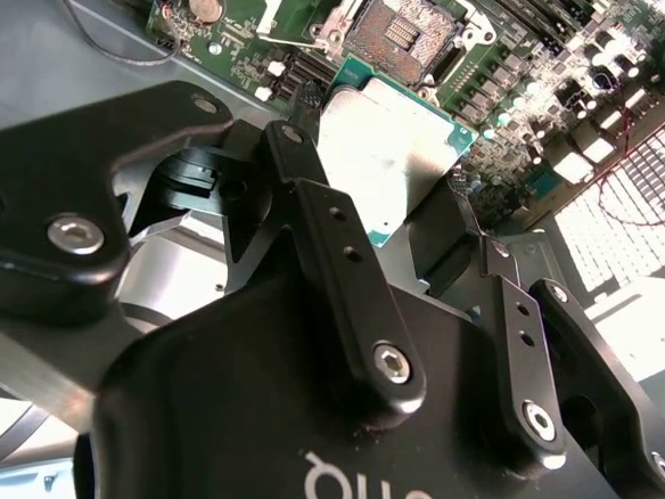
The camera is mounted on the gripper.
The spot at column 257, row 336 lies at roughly 7.3 cm from the camera.
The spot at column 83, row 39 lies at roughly 26.5 cm from the camera.
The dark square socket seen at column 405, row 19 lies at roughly 27.7 cm from the camera.
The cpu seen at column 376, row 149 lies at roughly 15.4 cm from the camera.
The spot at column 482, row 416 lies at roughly 8.0 cm from the camera.
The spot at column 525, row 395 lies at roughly 8.0 cm from the camera.
